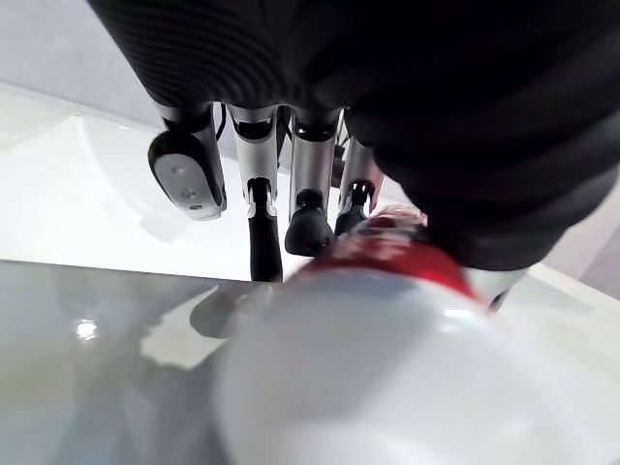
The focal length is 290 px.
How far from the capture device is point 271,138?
127mm

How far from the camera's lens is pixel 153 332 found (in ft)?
0.209

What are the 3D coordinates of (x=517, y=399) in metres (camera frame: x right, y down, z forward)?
(0.047, 0.037, 0.068)

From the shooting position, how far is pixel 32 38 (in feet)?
1.080

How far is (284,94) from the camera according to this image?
0.071 meters

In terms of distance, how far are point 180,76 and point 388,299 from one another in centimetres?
6.8

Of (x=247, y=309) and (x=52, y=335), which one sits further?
(x=247, y=309)

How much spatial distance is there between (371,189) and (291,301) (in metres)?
0.094

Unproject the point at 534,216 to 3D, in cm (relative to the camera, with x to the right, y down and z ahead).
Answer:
(3.9, -0.5, 5.3)

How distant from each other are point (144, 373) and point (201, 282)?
3.8 centimetres

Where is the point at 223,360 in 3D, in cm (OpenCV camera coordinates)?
(-2.1, 2.7, 6.7)

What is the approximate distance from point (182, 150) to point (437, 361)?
0.086 m

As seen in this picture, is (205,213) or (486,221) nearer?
(486,221)

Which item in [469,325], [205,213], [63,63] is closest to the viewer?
[469,325]

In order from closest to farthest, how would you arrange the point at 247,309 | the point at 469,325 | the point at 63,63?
the point at 469,325 < the point at 247,309 < the point at 63,63

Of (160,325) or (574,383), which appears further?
(574,383)

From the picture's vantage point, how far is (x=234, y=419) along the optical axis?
0.215 feet

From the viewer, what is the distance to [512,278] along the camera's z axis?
2.95 inches

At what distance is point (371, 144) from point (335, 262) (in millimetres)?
28

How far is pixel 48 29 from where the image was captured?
33.2 centimetres

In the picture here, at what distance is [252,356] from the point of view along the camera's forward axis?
0.067m

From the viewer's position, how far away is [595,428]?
17.5 cm

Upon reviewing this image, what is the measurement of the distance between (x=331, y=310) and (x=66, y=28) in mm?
485
